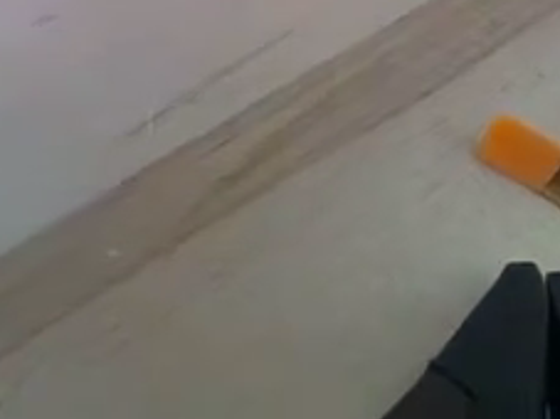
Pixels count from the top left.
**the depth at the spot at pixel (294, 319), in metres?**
0.110 metres.

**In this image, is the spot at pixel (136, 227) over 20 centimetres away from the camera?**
No.

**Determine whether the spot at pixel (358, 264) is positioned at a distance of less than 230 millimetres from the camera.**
Yes.

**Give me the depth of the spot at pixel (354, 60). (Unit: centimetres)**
11.7 centimetres.

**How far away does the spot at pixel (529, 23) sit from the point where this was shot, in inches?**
4.7 inches.

